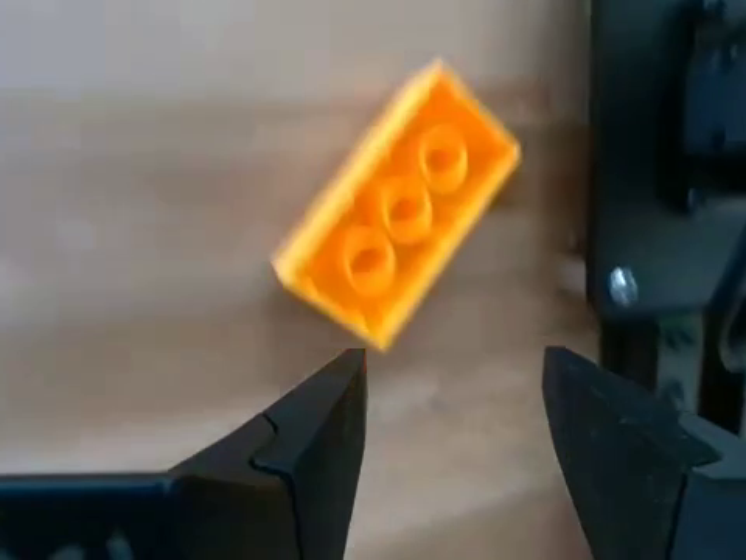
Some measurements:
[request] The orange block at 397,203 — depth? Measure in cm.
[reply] 12.8 cm or so.
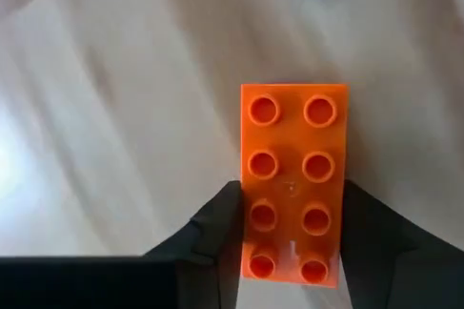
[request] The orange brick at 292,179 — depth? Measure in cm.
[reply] 8.8 cm or so.
